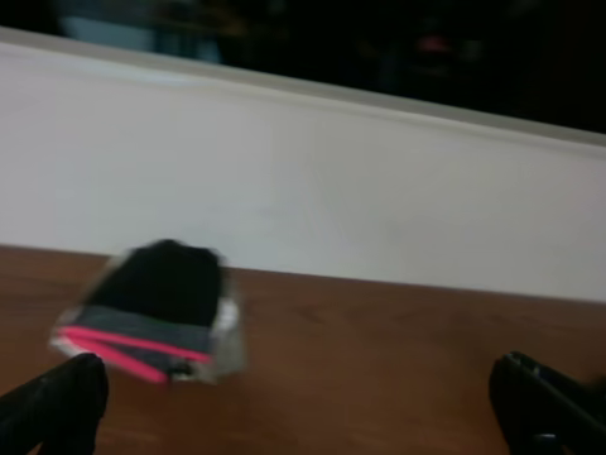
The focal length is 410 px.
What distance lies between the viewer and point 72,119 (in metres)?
0.62

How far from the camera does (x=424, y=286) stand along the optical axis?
904 mm

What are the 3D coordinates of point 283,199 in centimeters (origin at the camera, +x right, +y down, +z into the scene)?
(-3.5, -5.1, 73.9)

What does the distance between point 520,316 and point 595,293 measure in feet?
0.78

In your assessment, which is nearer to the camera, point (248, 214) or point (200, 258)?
point (200, 258)

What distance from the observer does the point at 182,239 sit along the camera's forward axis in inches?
30.44

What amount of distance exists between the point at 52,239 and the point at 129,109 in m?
0.31

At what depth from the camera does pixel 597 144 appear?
2.416 ft

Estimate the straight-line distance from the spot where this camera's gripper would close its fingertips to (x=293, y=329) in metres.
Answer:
0.66

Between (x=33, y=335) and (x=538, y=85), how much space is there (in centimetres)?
94.2

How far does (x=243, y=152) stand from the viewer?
0.68 meters

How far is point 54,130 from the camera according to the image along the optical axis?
632 millimetres

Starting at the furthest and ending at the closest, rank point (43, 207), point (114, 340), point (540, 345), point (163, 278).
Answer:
point (540, 345), point (43, 207), point (163, 278), point (114, 340)

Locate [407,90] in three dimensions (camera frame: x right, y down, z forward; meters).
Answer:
(0.182, -0.240, 0.718)

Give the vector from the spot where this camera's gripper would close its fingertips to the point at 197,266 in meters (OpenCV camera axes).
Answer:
(-0.163, 0.026, 0.545)

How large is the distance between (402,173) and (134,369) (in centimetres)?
52.6

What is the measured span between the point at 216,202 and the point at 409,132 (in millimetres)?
354

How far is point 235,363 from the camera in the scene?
63.7 centimetres

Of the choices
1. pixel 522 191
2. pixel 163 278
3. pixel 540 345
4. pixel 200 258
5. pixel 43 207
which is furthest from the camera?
pixel 540 345

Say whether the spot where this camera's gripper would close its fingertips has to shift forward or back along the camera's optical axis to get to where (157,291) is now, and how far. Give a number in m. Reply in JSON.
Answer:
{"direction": "forward", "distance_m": 0.494}

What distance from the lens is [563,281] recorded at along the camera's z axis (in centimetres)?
93.2

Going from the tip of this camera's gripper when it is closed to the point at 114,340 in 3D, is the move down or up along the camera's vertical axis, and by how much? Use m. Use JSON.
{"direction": "down", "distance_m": 0.116}

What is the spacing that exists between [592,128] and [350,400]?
0.69m

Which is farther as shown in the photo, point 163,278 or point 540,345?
point 540,345

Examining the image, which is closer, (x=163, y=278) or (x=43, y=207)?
(x=163, y=278)

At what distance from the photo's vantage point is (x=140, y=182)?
695mm

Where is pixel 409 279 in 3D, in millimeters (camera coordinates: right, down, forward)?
(231, 114, 889)
